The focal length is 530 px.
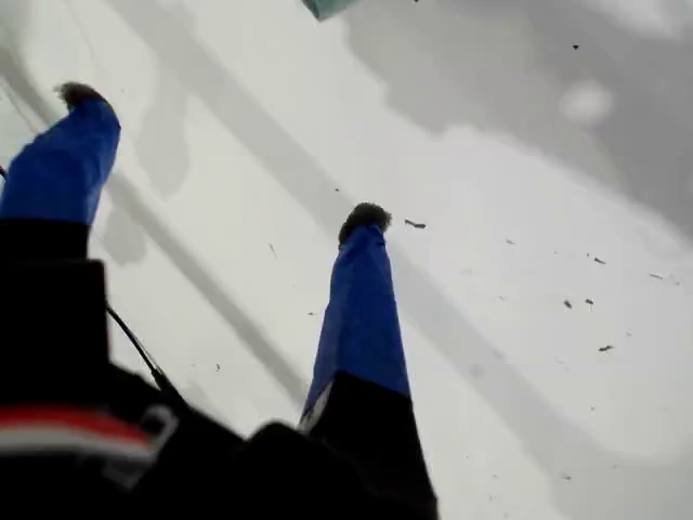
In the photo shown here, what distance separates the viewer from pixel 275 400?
0.407 meters

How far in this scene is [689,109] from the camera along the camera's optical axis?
17.3cm

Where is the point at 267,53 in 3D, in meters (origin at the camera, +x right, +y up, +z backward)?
(-0.034, 0.094, -0.243)

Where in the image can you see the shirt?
[325, 7]

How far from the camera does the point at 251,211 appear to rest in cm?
30.7

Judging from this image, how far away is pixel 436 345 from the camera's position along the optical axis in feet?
0.943

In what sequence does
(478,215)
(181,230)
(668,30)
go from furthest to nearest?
(181,230) > (478,215) > (668,30)

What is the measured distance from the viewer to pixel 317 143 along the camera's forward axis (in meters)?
0.256

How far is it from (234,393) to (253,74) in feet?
0.902

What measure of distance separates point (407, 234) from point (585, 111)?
0.096 metres

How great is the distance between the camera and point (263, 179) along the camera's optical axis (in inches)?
11.34

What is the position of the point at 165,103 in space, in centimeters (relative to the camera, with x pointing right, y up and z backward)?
(-9.8, 8.7, -29.5)

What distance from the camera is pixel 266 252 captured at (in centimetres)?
32.0

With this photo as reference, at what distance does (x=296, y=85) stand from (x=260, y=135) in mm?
39

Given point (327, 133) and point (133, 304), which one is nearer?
point (327, 133)

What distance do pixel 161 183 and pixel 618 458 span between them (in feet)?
0.976

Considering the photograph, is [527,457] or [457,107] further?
[527,457]

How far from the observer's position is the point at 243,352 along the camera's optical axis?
0.396 m
